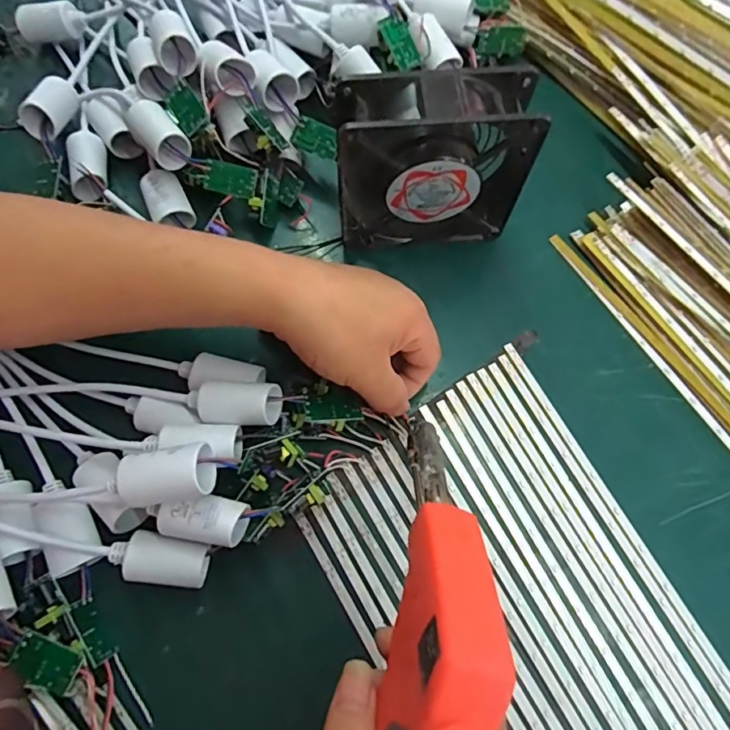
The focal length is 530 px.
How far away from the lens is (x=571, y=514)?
1.084 feet

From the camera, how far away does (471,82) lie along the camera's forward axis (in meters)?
0.300

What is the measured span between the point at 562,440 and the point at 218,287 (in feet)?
0.774

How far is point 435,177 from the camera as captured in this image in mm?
327

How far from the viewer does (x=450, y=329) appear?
0.372 meters

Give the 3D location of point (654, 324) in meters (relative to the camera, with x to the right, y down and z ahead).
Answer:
(0.206, -0.029, 0.375)

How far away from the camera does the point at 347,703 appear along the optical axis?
0.216 meters

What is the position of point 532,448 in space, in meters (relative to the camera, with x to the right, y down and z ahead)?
(0.110, 0.055, 0.346)

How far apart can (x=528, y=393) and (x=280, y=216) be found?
226 millimetres

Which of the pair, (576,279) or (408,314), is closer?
(408,314)

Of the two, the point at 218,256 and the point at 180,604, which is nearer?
the point at 218,256

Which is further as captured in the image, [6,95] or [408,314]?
[6,95]

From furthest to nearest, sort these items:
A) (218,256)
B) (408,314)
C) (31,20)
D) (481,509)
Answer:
(31,20)
(481,509)
(408,314)
(218,256)

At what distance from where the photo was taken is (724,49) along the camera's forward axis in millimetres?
403

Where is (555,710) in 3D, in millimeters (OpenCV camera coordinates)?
(107, 194, 296)

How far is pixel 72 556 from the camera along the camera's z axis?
29.9 centimetres

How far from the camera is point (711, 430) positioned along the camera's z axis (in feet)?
1.166

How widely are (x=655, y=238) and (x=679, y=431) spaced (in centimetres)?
14.3

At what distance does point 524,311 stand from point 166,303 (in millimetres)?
245

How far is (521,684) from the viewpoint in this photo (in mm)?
300

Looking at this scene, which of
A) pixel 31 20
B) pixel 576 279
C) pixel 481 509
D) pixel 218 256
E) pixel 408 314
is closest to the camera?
pixel 218 256

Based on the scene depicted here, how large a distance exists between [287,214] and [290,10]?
0.534 feet

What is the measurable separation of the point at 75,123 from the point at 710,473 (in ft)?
1.714
